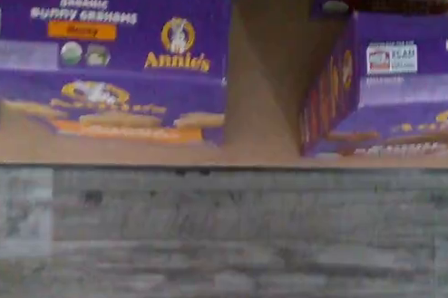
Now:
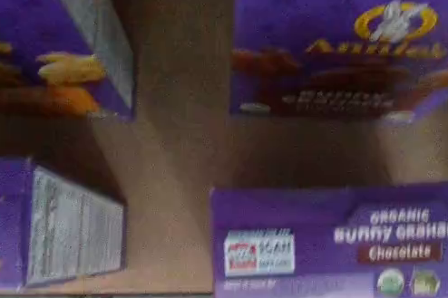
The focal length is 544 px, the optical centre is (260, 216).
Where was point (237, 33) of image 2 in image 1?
out of view
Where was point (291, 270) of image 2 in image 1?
[415, 70]
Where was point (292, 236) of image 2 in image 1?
[415, 46]
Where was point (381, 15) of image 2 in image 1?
out of view
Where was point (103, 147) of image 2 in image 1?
hidden
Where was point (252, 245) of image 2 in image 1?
[386, 52]
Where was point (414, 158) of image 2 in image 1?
out of view
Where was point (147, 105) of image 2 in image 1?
[240, 8]
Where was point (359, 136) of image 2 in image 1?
hidden
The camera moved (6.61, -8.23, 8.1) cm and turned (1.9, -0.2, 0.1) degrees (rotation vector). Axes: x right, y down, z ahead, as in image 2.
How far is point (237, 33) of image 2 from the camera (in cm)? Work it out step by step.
Same point in image 1: out of view, so can't triangulate
Depth ≈ 25.3 cm
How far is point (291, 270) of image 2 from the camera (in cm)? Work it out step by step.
Same point in image 1: (415, 70)
Lens distortion: small
Corrected for the turn = (415, 70) rotated by (-1.9, 0.2, -0.1) degrees = (416, 89)
Disparity in y = 89 - 270 = -181 px
Pixels from centre = 89 - 216 = -127 px
Depth = (focal length · move down - pixels from centre · move ahead) / disparity = (544 · (-8.23) - (-127) · 8.1) / (-181) = (-4477.12 - (-1028.7)) / (-181) = -3448.42 / (-181) = 19.1 cm
